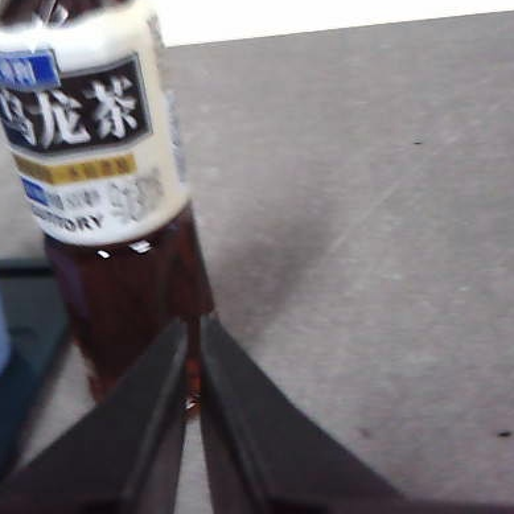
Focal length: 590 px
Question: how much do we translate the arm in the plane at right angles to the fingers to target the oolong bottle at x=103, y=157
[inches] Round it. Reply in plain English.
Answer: Lining the jaws up with the oolong bottle at x=103, y=157 requires a translation of 1 inch to the left and 1 inch up.

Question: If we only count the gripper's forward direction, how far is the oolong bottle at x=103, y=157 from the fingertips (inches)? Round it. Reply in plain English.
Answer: To be level with the oolong bottle at x=103, y=157, the gripper must still advance 3 inches.

